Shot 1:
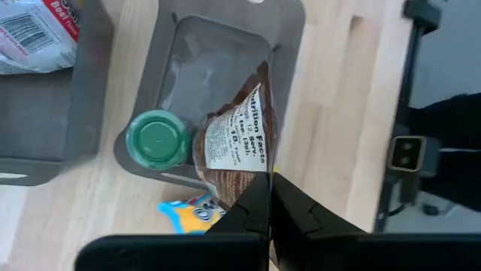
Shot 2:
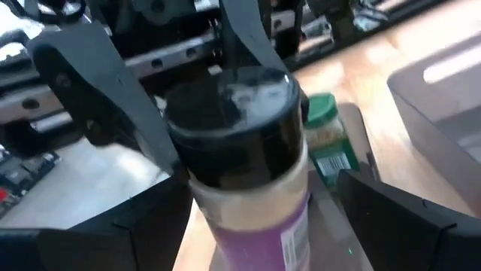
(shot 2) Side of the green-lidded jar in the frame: right.
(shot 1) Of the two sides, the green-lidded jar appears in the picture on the left.
